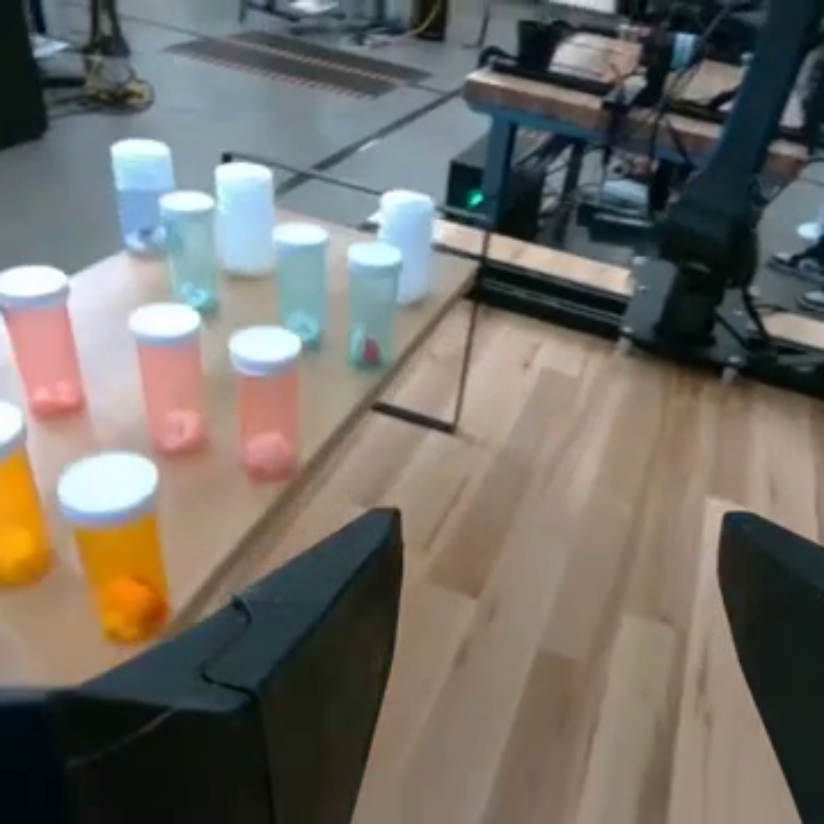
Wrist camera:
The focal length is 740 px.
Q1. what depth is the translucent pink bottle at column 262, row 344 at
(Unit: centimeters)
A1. About 28.2 centimeters.

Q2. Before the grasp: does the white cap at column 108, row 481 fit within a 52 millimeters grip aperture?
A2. yes

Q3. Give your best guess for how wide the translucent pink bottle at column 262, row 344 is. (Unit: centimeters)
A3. About 2.2 centimeters, judging by the image.

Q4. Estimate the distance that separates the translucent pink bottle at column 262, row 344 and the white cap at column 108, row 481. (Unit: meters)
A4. Around 0.085 meters, point to point.

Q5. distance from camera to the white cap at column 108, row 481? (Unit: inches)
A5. Its depth is about 8.4 inches.

